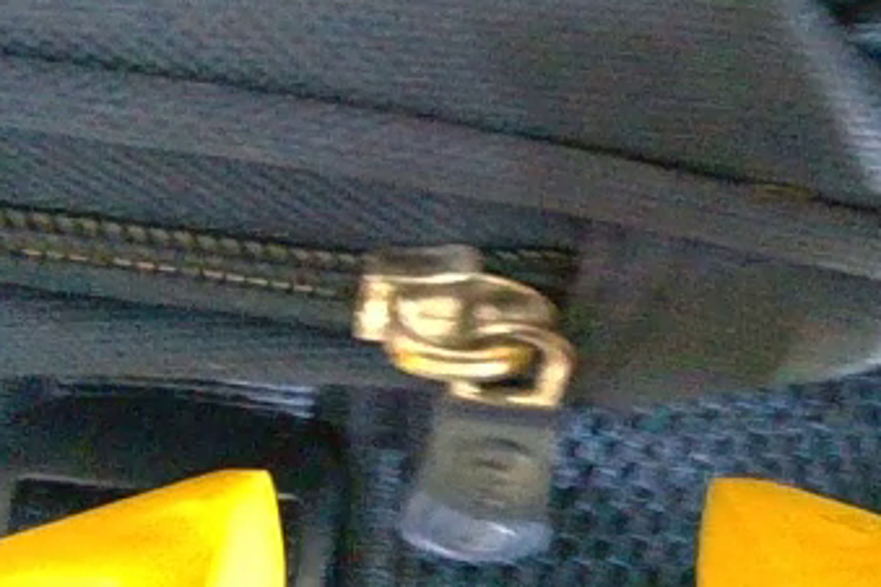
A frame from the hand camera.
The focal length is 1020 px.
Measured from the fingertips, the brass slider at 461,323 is 2cm away.
